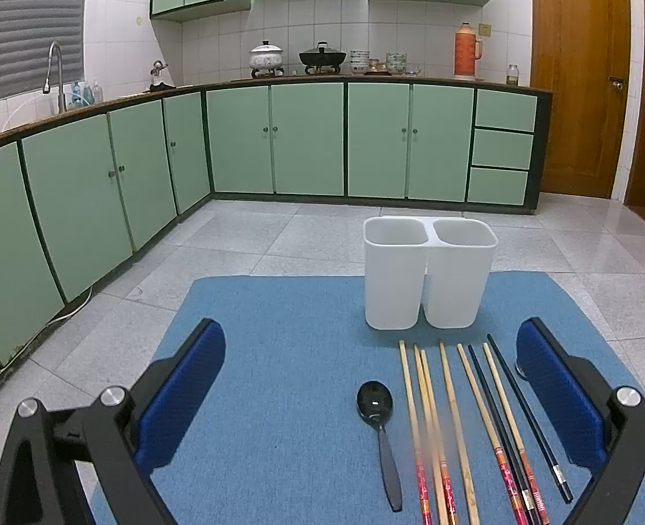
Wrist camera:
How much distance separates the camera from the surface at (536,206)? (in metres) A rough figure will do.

1.9 metres

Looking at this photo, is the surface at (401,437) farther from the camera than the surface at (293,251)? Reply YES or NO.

NO

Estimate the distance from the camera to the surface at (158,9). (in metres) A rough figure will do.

1.9 metres

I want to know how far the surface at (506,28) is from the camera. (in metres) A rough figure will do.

1.8 metres

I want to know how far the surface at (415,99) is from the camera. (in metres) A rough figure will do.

1.8 metres

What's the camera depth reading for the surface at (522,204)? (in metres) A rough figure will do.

1.9 metres

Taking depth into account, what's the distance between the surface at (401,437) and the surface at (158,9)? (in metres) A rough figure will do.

2.8 metres

